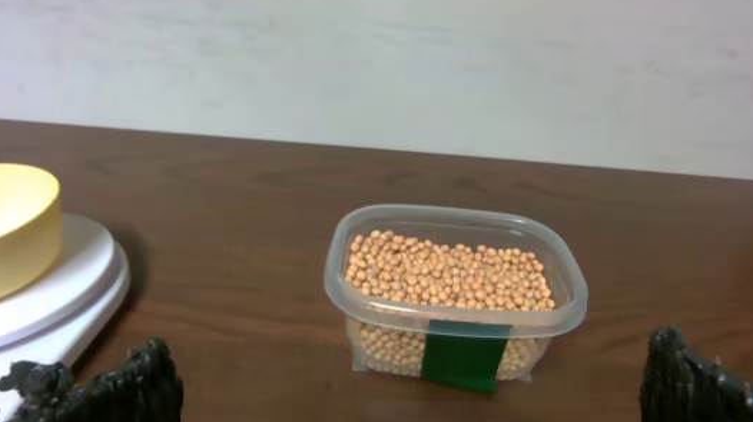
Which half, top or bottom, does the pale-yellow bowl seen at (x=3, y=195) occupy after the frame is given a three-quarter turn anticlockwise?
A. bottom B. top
B

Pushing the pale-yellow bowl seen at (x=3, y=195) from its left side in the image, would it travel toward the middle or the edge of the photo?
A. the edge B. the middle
B

